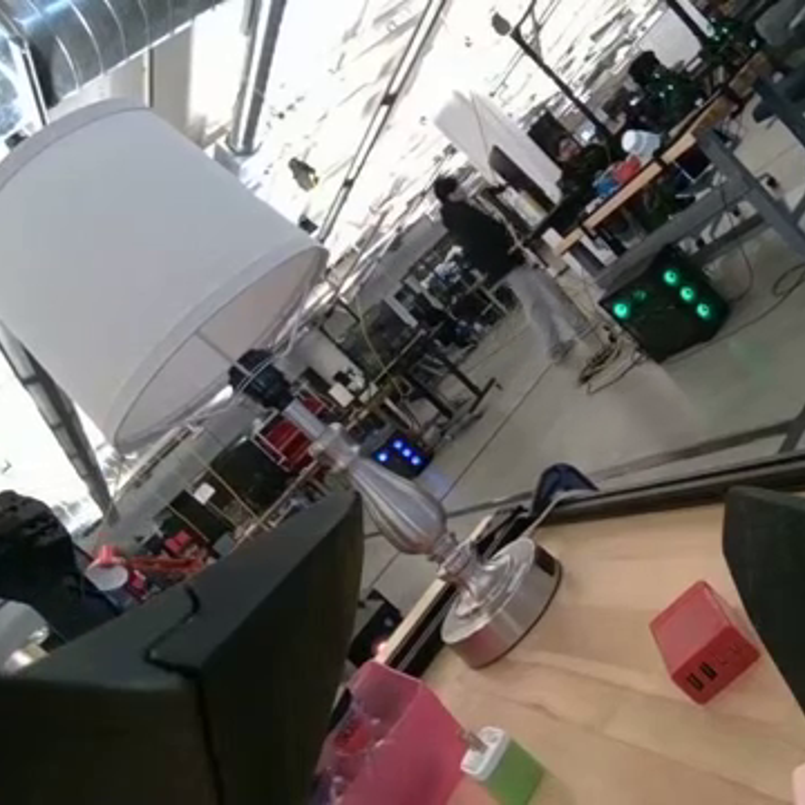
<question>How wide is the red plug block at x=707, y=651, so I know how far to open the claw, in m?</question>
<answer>0.044 m.</answer>
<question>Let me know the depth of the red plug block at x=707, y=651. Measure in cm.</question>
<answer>39.2 cm.</answer>
